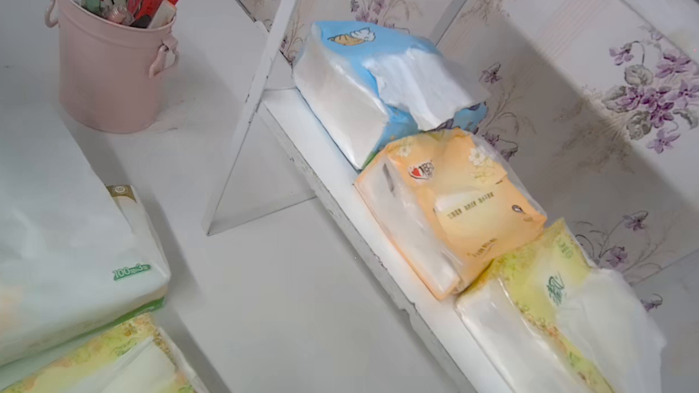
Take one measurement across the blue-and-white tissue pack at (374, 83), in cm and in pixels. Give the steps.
Real span ≈ 12.0 cm
Edges: (309, 105), (447, 59)
Span in pixels = sqrt((447 - 309)^2 + (105 - 59)^2) = 145 px
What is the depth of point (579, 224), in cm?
48.7
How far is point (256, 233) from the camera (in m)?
0.418
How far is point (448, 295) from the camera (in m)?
0.246
